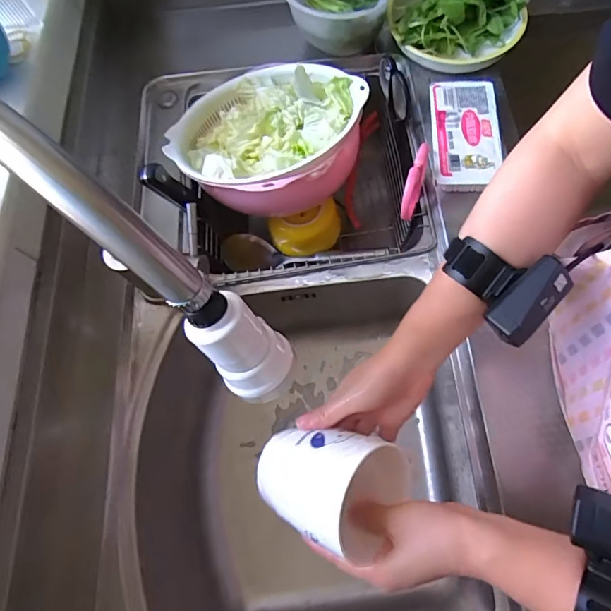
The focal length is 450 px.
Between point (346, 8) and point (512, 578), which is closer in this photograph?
point (512, 578)

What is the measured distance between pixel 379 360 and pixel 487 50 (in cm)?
51.7

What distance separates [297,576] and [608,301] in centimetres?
53.3

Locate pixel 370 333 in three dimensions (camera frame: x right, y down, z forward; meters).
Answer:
(0.107, 0.040, 0.693)

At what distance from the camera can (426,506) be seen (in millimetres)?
343

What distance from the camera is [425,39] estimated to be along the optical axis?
588 mm

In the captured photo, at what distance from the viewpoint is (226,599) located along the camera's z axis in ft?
2.047

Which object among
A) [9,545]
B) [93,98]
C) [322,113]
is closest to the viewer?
[9,545]

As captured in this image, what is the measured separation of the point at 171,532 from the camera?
0.662 meters

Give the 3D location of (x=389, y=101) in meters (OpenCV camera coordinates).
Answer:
(0.127, -0.301, 0.630)

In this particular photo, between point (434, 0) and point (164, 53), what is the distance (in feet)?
1.470

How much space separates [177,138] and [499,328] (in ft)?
1.554

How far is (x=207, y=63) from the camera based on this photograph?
2.584 ft

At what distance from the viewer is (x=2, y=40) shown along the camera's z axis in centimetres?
48.7

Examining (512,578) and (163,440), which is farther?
(163,440)

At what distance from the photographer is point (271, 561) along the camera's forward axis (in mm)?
652

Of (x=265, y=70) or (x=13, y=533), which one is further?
(x=265, y=70)

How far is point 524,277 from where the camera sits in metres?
0.322

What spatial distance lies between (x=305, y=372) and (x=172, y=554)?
0.287m

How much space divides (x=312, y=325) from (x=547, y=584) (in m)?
0.457

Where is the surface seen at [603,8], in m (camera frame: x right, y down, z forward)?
(0.468, -0.465, 0.615)

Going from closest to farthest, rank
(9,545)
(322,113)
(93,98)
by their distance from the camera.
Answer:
(9,545) → (322,113) → (93,98)

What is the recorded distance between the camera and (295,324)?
0.680 metres
